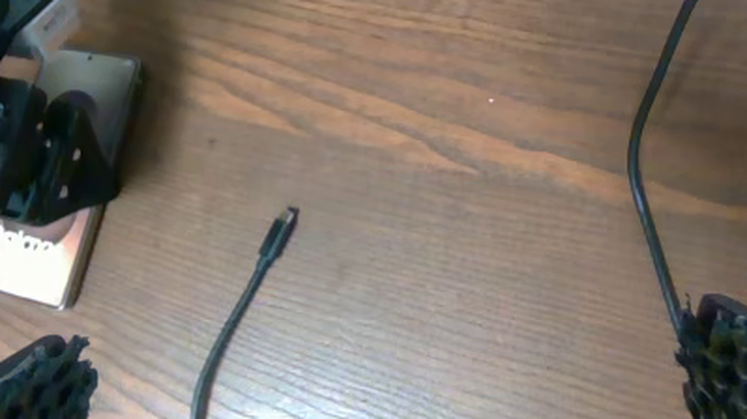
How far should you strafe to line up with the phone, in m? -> The lateral move that lines the hand up with the phone is 0.200 meters to the left.
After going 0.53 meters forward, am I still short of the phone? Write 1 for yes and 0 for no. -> 0
